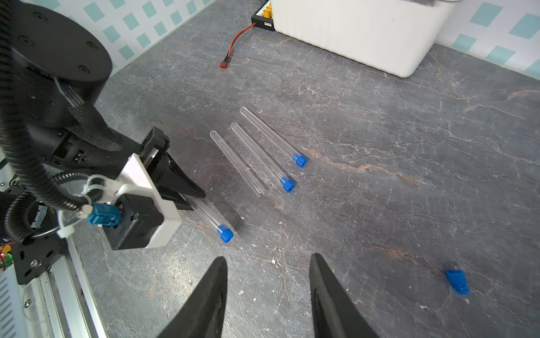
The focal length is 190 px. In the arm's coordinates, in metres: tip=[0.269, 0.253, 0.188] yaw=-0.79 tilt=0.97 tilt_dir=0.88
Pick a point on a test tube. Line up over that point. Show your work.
Test tube: pixel (272, 169)
Where the gripper would land: (284, 274)
Error right in the picture ~ -0.013 m
Error up in the picture ~ 0.139 m
Picture right, in the arm's axes = (cos(yaw), sin(yaw)) = (cos(-0.79), sin(-0.79)) = (0.704, -0.710)
Picture up, in the arm's axes = (-sin(yaw), cos(yaw)) = (0.710, 0.704)
Move = error right * picture right + error up * picture up = -0.013 * (0.704, -0.710) + 0.139 * (0.710, 0.704) = (0.090, 0.107) m
New position = tip + move = (0.269, 0.253) + (0.090, 0.107) = (0.359, 0.360) m
Length of the move = sqrt(0.090**2 + 0.107**2) = 0.140 m
Lined up to begin with (within 0.02 m)? 0.140 >= 0.02, so no
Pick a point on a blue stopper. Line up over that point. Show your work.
Blue stopper: pixel (456, 275)
Where the gripper would land: (284, 274)
Error right in the picture ~ 0.195 m
Error up in the picture ~ 0.001 m
Picture right, in the arm's axes = (cos(yaw), sin(yaw)) = (cos(-0.79), sin(-0.79)) = (0.704, -0.710)
Picture up, in the arm's axes = (-sin(yaw), cos(yaw)) = (0.710, 0.704)
Move = error right * picture right + error up * picture up = 0.195 * (0.704, -0.710) + 0.001 * (0.710, 0.704) = (0.138, -0.138) m
New position = tip + move = (0.269, 0.253) + (0.138, -0.138) = (0.407, 0.115) m
Length of the move = sqrt(0.138**2 + (-0.138)**2) = 0.195 m
Lined up to begin with (within 0.02 m)? 0.195 >= 0.02, so no
